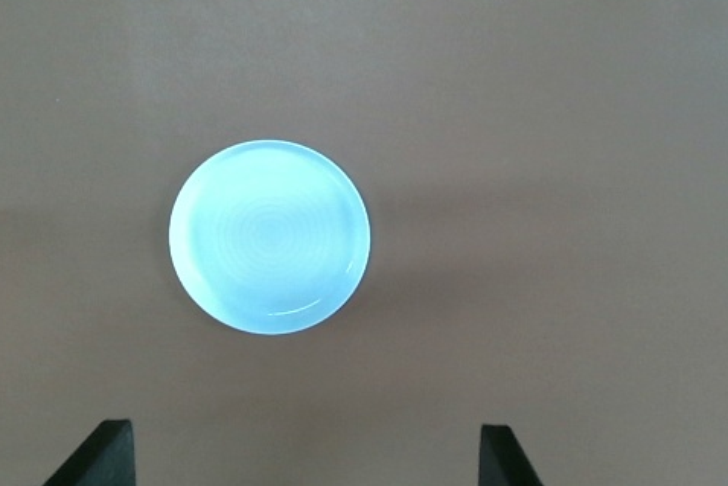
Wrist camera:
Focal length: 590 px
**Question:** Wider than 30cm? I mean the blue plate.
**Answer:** no

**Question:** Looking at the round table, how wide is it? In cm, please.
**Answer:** I don't see a round table.

